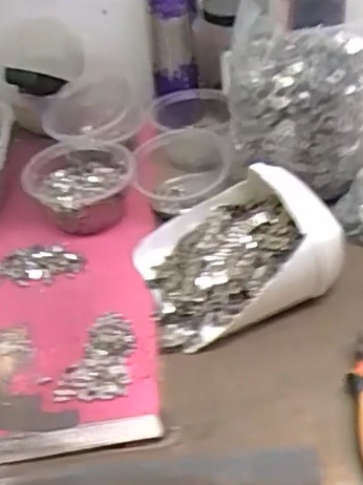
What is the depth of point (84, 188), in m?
0.701
